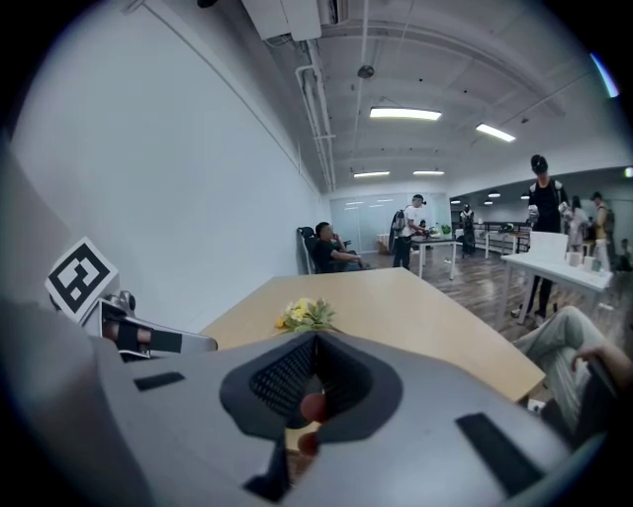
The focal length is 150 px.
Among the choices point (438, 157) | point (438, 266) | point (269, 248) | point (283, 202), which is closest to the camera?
point (269, 248)

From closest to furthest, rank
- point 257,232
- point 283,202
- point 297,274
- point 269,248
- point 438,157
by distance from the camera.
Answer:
point 257,232, point 269,248, point 283,202, point 297,274, point 438,157

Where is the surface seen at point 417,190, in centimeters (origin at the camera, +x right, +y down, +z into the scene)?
(349.6, -227.6, 440.7)

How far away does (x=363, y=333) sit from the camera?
0.41 meters

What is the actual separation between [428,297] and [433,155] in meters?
5.74

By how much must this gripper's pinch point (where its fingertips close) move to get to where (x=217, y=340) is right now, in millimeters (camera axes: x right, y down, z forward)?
(-344, 241, 315)

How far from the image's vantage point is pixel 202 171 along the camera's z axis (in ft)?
1.75

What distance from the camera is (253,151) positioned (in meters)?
0.97

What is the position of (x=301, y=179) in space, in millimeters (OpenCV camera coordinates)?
(-283, -1293, 2370)

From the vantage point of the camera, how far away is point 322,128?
6.656ft

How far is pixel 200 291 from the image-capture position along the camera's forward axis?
0.51m

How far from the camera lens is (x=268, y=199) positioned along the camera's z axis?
1.22 m

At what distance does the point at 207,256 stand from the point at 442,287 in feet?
10.10

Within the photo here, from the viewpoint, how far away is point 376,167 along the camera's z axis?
4396mm

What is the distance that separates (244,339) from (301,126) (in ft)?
11.07

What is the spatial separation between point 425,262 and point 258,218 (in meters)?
4.22

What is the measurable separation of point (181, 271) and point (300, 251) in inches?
63.42

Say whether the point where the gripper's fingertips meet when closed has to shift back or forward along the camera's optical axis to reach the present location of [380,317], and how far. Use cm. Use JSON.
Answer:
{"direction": "forward", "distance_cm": 37.3}

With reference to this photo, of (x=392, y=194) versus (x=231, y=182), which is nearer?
(x=231, y=182)

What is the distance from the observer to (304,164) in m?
2.70

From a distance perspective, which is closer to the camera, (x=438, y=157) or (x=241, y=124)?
(x=241, y=124)

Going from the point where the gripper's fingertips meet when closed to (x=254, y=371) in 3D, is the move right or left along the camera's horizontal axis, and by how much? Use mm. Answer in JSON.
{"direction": "left", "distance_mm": 20}

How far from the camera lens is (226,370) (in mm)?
49

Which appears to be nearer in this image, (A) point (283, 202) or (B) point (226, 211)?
(B) point (226, 211)

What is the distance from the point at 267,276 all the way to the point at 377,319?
0.87 meters

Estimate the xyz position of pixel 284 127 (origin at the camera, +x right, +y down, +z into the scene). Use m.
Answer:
(-0.451, -1.732, 1.623)

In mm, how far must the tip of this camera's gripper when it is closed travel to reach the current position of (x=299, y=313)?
376
